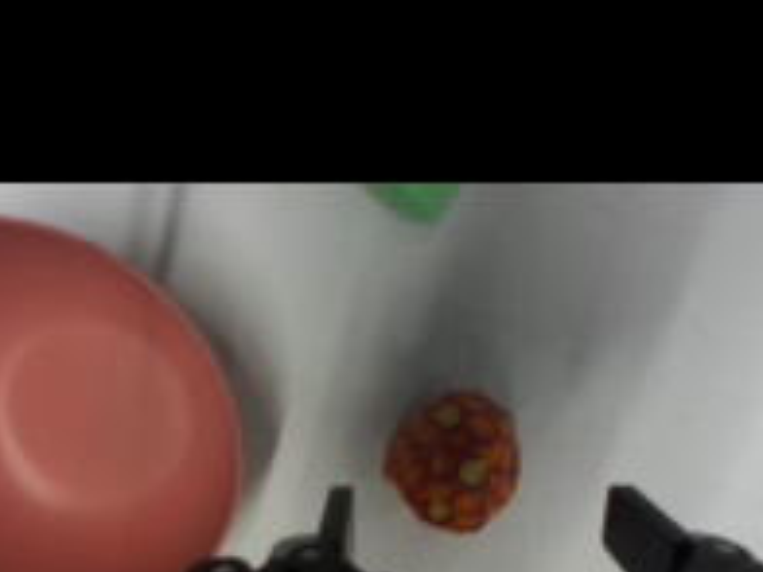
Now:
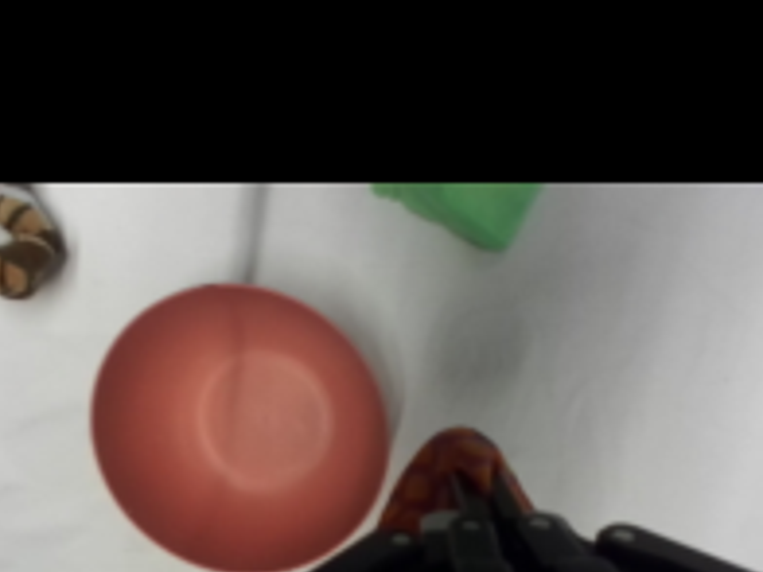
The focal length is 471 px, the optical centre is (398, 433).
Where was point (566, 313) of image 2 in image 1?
[504, 316]
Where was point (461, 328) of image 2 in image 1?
[367, 321]
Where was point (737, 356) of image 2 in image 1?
[702, 393]
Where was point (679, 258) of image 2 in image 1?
[649, 263]
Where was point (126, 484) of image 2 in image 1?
out of view
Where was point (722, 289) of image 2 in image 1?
[695, 309]
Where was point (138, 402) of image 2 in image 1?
out of view
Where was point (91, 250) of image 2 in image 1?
out of view
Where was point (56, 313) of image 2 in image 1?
out of view
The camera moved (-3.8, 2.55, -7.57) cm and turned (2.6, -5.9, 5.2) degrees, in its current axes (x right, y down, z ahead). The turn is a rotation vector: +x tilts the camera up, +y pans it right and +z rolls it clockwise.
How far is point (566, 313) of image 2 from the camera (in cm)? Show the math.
Same point in image 1: (504, 316)
Lens distortion: small
With the camera's turn undone = (504, 316) rotated by (-2.6, 5.9, -5.2) degrees = (544, 324)
Parallax in x = 544 − 566 = -22 px
Pixels from centre = 544 − 398 = 146 px
Depth = (focal length × move right − pixels from centre × move ahead) / parallax = (471 × (-3.8) − 146 × (-7.57)) / (-22) = (-1789.8 − (-1105.22)) / (-22) = -684.58 / (-22) = 31.1 cm
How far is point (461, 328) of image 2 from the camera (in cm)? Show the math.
Same point in image 1: (367, 321)
Lens distortion: small
With the camera's turn undone = (367, 321) rotated by (-2.6, 5.9, -5.2) degrees = (407, 345)
Parallax in x = 407 − 461 = -54 px
Pixels from centre = 407 − 398 = 9 px
Depth = (focal length × move right − pixels from centre × move ahead) / parallax = (471 × (-3.8) − 9 × (-7.57)) / (-54) = (-1789.8 − (-68.13)) / (-54) = -1721.67 / (-54) = 31.9 cm
